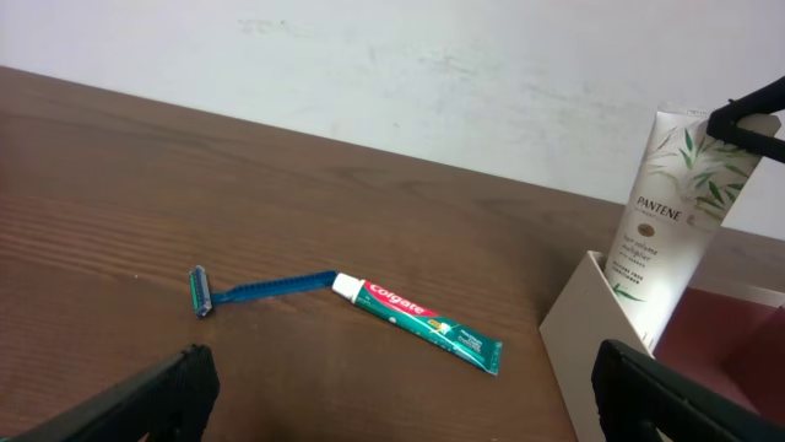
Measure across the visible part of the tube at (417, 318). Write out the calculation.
True span ≈ 14.5 cm
Edges: (336, 278), (498, 359)
Apparent span = √((498 - 336)² + (359 - 278)²) = 181 px
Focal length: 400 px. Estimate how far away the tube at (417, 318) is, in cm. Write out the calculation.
Distance = focal length · true span / apparent span = 400 · 14.5 / 181 = 32.0 cm
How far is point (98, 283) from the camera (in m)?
0.293
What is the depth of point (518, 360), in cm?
32.6
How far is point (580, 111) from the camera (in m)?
0.580
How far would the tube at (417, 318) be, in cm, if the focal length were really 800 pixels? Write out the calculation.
Distance = focal length · true span / apparent span = 800 · 14.5 / 181 = 64.1 cm
